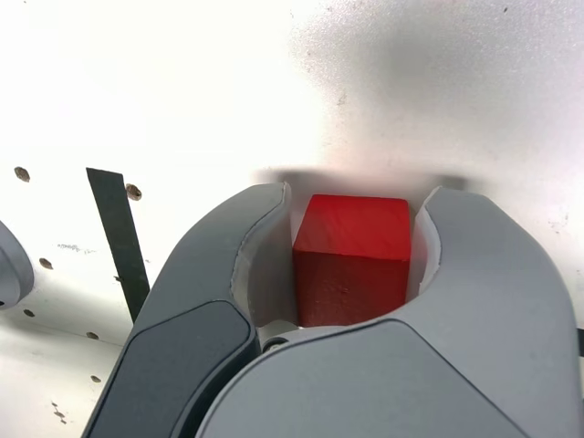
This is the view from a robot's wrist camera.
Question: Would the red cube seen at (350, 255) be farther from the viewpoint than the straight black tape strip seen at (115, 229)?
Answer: no

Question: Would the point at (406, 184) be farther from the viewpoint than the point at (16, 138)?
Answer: no

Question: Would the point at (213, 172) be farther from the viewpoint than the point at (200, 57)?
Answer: yes

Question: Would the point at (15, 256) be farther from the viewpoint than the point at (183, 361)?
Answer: yes

